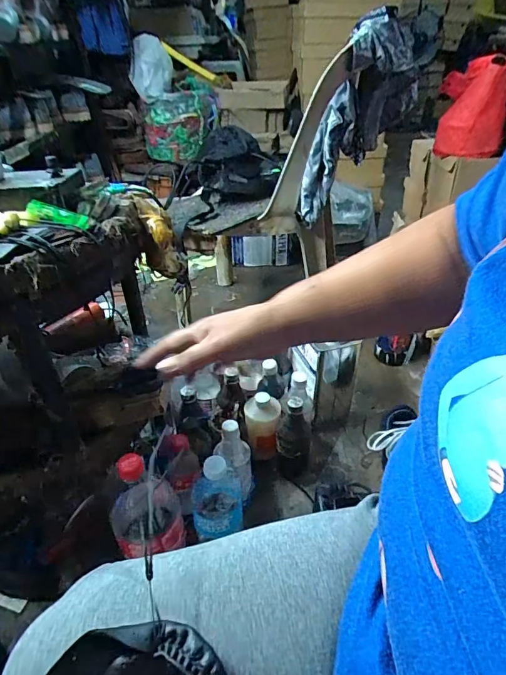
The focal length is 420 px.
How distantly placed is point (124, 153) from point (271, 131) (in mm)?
601

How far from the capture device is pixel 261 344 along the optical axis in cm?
39.5

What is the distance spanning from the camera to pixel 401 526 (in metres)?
0.193

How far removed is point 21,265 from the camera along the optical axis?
41.3 centimetres

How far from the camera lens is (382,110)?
933 mm

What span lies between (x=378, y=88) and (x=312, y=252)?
1.256 ft

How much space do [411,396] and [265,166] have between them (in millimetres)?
682

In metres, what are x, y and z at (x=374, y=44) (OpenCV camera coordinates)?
(0.233, -0.561, 0.804)

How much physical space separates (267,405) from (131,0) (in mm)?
2387

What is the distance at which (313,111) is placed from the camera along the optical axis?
2.837ft

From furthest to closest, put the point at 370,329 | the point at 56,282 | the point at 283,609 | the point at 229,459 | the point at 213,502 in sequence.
1. the point at 229,459
2. the point at 213,502
3. the point at 56,282
4. the point at 370,329
5. the point at 283,609

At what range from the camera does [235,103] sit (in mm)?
1703

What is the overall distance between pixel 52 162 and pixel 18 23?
2.993 feet

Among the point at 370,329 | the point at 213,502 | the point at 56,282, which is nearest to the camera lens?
the point at 370,329

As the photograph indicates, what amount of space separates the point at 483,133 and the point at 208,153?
2.073 feet

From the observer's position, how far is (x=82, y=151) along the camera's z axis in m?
1.571

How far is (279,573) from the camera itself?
10.80 inches

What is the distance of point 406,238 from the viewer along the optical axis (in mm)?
365

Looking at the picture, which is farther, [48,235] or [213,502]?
[213,502]

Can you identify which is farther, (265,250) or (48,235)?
(265,250)

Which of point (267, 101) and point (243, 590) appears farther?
point (267, 101)

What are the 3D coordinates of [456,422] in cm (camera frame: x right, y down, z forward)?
(7.5, 3.1, 15.5)

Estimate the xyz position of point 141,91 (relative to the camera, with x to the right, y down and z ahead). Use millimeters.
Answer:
(-438, -964, 1649)
